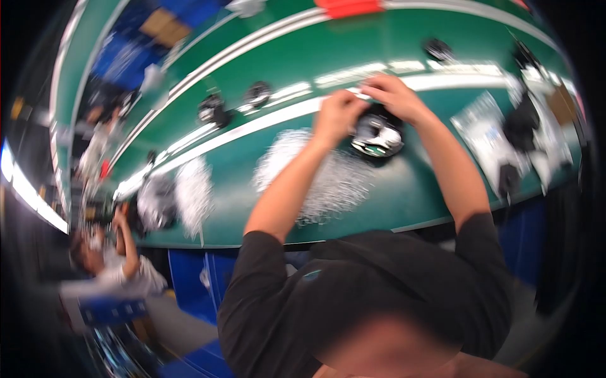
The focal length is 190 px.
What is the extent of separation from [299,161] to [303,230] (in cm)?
20.0

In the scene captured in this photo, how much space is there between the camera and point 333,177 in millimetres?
451

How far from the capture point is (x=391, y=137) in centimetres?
33.8

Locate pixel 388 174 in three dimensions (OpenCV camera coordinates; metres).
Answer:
(0.212, -0.036, 0.421)

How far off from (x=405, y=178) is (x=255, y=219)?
345 millimetres

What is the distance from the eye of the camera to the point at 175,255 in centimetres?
95.1

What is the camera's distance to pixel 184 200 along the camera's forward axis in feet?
2.159

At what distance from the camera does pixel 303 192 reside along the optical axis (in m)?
0.372

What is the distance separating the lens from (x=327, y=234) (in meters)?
0.461

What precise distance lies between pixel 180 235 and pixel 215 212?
0.240 m

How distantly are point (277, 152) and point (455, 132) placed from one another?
488 millimetres

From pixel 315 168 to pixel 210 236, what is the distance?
1.519 ft

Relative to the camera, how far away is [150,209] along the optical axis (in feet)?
2.208

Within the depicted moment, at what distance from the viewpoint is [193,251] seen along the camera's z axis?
940 millimetres

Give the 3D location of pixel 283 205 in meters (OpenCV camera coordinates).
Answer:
(-0.026, 0.029, 0.358)

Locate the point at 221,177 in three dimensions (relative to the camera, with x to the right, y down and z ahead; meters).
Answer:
(-0.254, -0.043, 0.612)

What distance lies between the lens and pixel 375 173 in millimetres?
430

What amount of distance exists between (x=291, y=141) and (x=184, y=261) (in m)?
0.948
